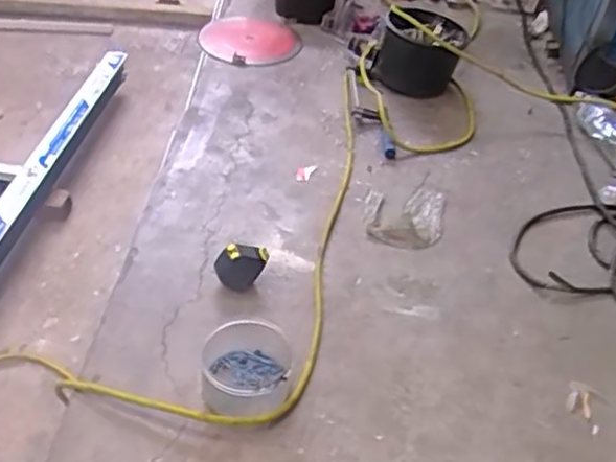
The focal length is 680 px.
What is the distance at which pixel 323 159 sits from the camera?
48.87 inches

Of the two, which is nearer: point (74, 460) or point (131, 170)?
point (74, 460)

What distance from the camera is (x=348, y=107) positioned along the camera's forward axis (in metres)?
1.399

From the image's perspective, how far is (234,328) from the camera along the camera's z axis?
84.6 cm

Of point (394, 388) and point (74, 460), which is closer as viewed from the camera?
point (74, 460)

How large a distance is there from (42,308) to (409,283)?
0.716 meters

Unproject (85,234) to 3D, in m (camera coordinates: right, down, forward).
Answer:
(-0.481, 0.008, 1.456)

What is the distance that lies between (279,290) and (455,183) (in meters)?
0.403

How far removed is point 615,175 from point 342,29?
28.95 inches

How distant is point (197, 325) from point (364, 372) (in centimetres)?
23.0

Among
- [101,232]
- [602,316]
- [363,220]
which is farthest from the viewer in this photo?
[101,232]

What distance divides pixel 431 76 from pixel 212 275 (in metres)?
0.765

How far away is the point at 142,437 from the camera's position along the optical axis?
786 millimetres

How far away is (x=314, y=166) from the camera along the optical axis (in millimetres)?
1207

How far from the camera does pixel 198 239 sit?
1.052m

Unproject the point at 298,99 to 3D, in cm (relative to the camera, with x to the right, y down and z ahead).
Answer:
(-2.0, -27.3, 142.2)

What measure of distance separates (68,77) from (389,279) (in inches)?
55.42

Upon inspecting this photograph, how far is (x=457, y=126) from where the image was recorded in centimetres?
134.1

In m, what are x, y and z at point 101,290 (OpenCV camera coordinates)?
(-0.406, 0.116, 1.331)

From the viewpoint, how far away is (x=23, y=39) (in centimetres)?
218.3

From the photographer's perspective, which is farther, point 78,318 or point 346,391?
point 78,318

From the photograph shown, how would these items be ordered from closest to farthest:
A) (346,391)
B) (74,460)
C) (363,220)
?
1. (74,460)
2. (346,391)
3. (363,220)

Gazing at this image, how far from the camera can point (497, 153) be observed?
1.277 m
